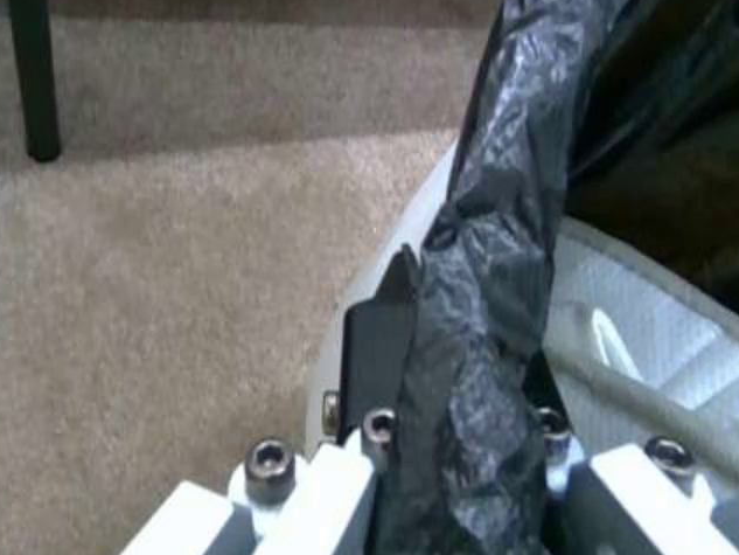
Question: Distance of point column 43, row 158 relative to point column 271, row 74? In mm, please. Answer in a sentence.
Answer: Going straight from point column 271, row 74 to point column 43, row 158 covers 233 millimeters.

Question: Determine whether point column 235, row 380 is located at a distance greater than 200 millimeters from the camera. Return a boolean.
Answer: true

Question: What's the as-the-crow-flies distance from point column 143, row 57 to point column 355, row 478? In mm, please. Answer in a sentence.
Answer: The vector from point column 143, row 57 to point column 355, row 478 has a length of 547 millimeters.

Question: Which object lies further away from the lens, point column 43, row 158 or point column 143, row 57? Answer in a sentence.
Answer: In terms of distance to the camera, between point column 43, row 158 and point column 143, row 57 the larger belongs to point column 143, row 57.

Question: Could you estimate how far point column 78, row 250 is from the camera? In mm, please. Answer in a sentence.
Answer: The camera sees point column 78, row 250 at a depth of 460 millimeters.

